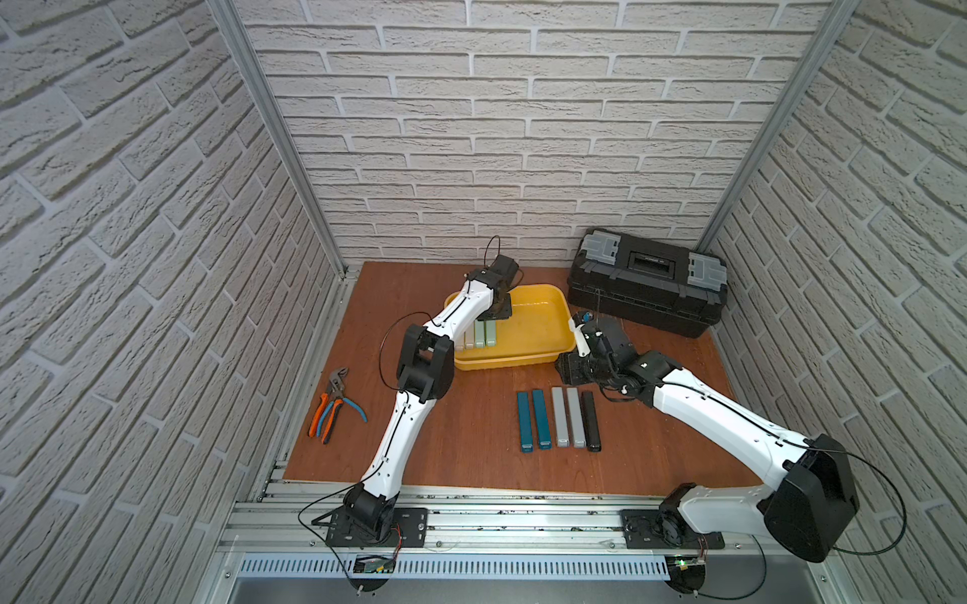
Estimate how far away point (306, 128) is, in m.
0.906
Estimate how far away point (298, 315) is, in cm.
102.2
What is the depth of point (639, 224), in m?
1.135
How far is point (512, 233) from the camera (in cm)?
116.1
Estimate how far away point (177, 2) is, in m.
0.623
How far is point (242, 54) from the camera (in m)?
0.757
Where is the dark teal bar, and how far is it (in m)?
(527, 443), 0.846 m
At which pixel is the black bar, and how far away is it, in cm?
(594, 445), 84.5 cm
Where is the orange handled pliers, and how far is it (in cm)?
(336, 410), 90.7 cm
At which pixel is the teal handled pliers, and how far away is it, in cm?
(335, 395), 92.7 cm
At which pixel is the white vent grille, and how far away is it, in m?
(325, 568), 0.713 m
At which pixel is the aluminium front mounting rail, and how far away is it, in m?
(544, 521), 0.771 m
